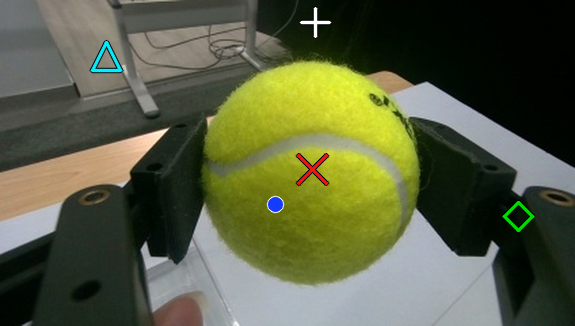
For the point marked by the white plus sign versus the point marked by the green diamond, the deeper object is the point marked by the white plus sign.
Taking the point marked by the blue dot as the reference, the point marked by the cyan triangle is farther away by 1.795 m.
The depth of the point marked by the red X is 0.074 m.
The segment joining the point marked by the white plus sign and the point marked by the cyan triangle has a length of 1.348 m.
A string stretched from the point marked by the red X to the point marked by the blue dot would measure 0.014 m.
